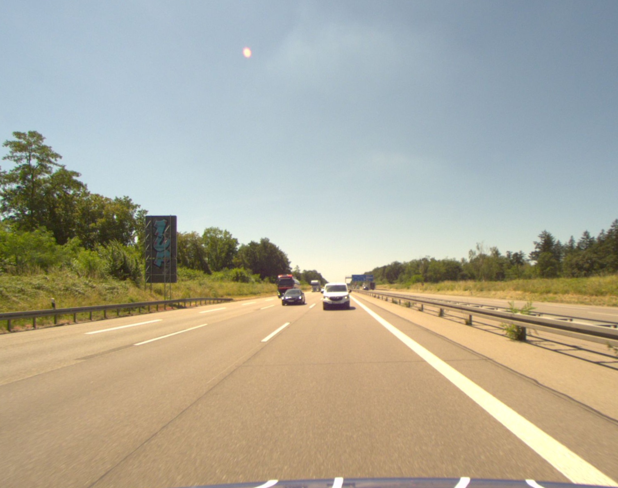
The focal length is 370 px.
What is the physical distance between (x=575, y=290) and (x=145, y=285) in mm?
43629

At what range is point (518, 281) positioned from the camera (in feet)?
180

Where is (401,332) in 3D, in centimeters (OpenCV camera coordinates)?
(325, 305, 1234)

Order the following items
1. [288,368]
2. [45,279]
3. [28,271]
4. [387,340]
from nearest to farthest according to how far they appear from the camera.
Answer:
[288,368], [387,340], [45,279], [28,271]

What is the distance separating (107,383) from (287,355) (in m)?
3.77

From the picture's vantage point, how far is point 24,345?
1305 cm

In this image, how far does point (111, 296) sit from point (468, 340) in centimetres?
2662

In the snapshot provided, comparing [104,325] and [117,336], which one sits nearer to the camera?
[117,336]

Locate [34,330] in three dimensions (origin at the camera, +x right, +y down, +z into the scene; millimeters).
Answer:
(-12450, 4101, 17873)

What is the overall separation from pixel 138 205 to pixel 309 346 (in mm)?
66307

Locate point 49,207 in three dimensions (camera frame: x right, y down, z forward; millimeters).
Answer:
(-35293, -4606, 55869)

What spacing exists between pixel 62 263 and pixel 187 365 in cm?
3237

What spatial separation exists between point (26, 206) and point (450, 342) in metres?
52.4

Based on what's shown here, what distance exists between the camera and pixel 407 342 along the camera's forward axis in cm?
1009

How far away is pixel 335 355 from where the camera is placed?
8691 millimetres

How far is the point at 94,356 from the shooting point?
10021mm

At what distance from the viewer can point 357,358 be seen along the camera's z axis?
8.10 m

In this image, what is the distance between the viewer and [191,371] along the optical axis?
7.69m

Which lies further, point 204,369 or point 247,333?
point 247,333

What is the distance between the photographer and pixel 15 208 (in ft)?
170

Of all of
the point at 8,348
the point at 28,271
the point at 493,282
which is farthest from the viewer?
the point at 493,282

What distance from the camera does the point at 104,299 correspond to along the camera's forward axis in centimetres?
2745
